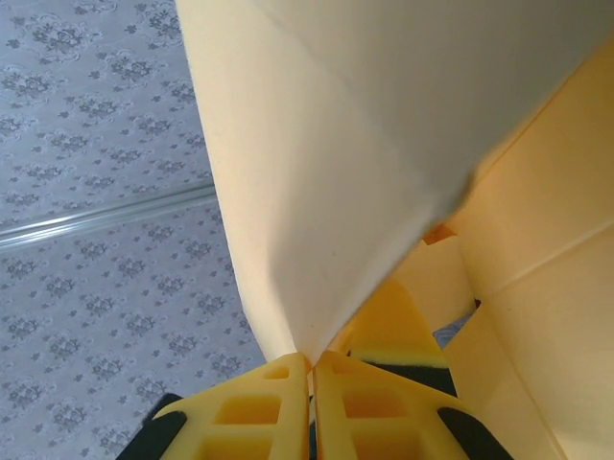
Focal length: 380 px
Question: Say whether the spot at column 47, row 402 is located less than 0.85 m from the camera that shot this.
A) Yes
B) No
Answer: A

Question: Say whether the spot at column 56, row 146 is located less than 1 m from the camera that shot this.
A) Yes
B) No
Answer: A

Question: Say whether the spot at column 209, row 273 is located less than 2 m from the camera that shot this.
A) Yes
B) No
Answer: A

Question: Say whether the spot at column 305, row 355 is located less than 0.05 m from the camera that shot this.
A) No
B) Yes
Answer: A

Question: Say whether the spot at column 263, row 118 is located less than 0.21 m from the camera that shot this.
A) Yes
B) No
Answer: A

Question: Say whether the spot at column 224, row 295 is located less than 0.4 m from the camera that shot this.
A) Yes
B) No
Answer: B

